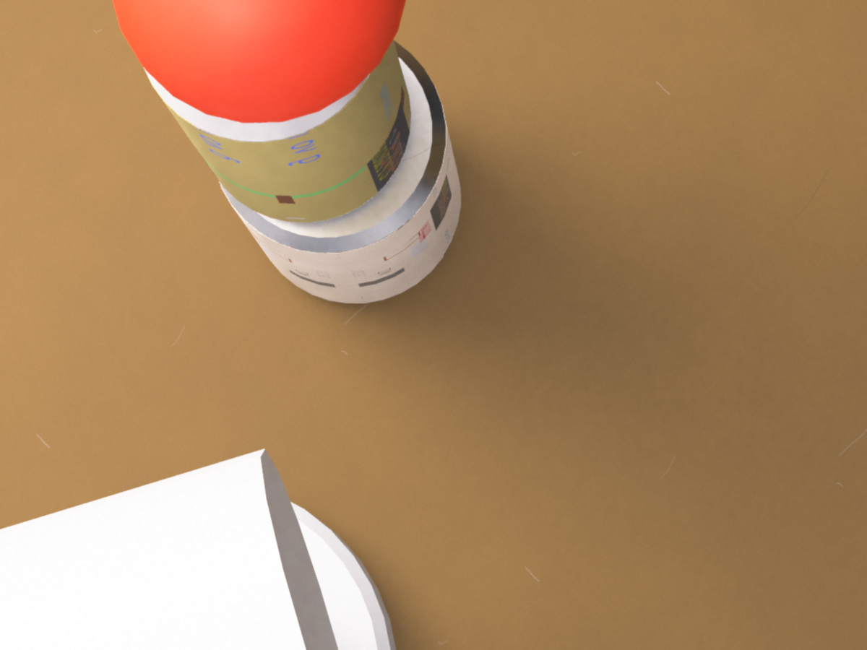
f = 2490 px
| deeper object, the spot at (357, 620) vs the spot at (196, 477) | spot at (357, 620) |
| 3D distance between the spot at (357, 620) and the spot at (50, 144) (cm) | 20.9 |
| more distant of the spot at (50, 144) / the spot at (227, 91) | spot at (50, 144) |
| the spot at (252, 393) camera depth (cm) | 87.7 |
